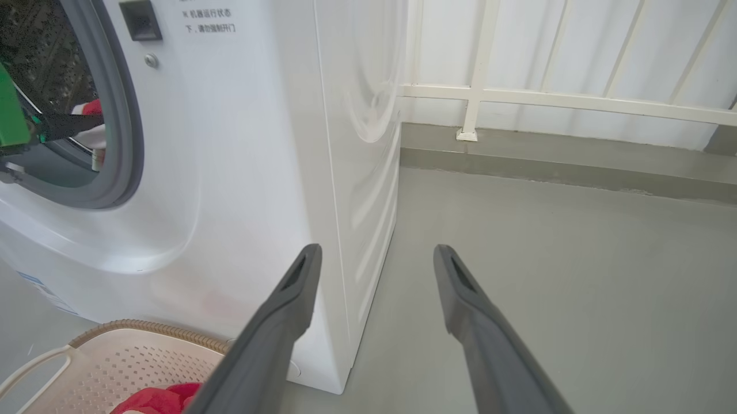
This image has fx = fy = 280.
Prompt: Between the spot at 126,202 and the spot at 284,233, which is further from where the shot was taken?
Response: The spot at 126,202

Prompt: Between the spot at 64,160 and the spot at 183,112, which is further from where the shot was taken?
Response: The spot at 64,160

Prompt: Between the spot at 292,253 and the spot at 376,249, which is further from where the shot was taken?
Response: The spot at 376,249

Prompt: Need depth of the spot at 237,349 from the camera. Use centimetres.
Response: 6.6 cm

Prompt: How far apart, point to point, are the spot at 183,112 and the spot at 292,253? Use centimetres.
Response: 13.0 cm

